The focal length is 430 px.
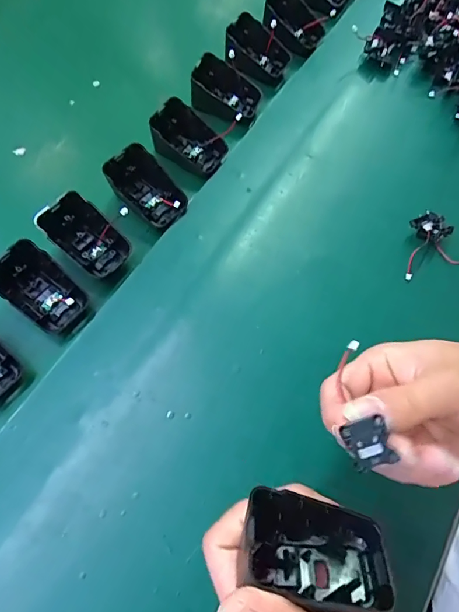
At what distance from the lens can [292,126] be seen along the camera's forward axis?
437 mm

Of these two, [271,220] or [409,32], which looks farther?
[409,32]

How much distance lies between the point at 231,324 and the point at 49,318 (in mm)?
142

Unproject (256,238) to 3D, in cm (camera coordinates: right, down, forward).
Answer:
(2.4, -5.9, 37.1)

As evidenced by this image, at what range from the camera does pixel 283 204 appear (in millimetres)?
382

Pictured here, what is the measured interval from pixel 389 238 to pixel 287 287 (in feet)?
0.36

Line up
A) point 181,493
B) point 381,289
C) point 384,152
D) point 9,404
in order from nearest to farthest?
point 181,493
point 9,404
point 381,289
point 384,152

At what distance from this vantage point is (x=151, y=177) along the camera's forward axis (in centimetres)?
38.1

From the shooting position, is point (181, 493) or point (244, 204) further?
point (244, 204)

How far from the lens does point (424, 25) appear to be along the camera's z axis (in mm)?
480

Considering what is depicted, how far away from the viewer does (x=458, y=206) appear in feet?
1.29

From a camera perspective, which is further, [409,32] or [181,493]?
[409,32]

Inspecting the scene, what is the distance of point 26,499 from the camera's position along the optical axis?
0.931 ft

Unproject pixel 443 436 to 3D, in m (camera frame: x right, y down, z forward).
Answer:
(0.117, 0.071, 0.229)

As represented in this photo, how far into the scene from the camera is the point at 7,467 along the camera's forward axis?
0.29m

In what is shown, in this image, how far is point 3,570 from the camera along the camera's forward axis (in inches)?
10.45

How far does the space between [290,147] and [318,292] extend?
15.5 centimetres

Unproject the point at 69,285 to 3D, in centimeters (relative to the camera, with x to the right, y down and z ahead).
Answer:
(-12.8, -1.6, 34.6)

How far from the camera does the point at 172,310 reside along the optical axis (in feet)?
1.12

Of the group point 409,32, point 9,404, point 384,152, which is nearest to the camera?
point 9,404

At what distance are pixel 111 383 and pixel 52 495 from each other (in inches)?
3.18

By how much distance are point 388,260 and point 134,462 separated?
26.2 cm

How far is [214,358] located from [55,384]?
0.12 meters
